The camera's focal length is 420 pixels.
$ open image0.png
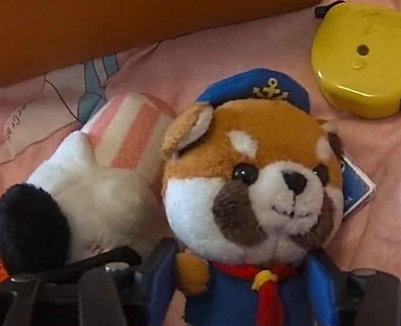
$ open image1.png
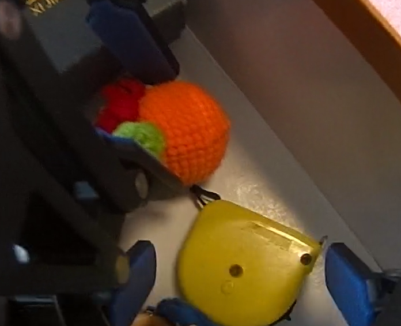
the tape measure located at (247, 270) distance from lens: 6.7 inches
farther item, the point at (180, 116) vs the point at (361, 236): the point at (361, 236)
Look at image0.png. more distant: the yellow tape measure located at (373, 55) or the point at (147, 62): the point at (147, 62)
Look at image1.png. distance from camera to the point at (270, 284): 6.6 inches
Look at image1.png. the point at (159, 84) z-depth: 6.6 inches
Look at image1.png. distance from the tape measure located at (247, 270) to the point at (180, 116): 2.6 inches
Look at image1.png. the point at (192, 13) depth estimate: 7.7 inches
